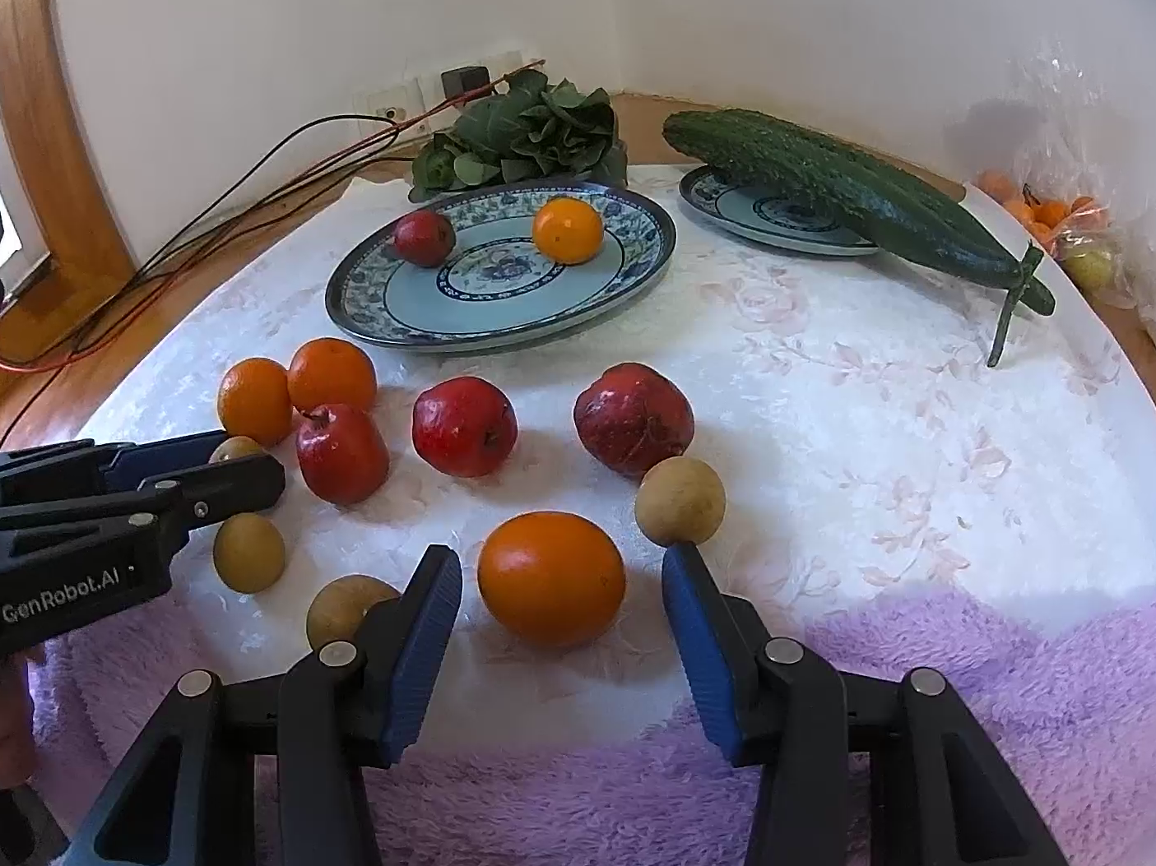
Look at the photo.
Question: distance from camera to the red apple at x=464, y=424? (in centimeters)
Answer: approx. 14.3cm

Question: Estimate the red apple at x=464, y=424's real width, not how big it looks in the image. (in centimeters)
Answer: approx. 3.1cm

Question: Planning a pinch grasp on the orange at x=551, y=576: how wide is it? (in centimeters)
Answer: approx. 3.2cm

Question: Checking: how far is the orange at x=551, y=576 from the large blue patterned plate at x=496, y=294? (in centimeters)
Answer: approx. 16.2cm

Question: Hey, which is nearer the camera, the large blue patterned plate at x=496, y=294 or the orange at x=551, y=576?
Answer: the orange

